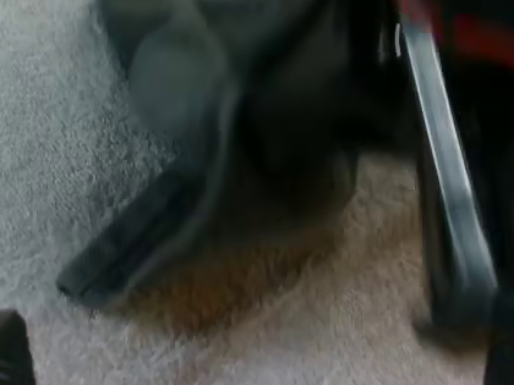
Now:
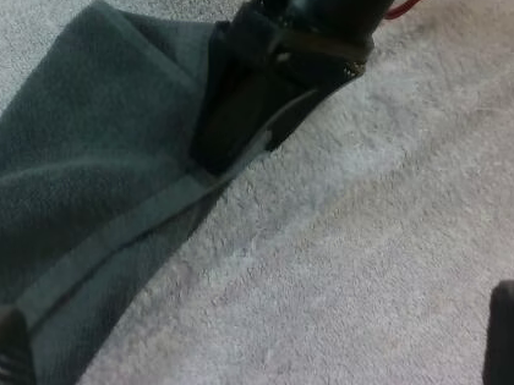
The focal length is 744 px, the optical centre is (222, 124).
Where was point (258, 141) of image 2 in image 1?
moved
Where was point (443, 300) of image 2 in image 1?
hidden
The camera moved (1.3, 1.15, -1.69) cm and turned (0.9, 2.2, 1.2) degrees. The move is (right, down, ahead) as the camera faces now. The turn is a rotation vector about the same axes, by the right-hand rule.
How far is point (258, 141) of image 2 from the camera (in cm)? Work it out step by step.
Same point in image 1: it moved, so can't triangulate
Depth by eye: about 36.6 cm
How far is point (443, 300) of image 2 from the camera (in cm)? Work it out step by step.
Same point in image 1: hidden, so can't triangulate
Depth by eye: about 39.8 cm
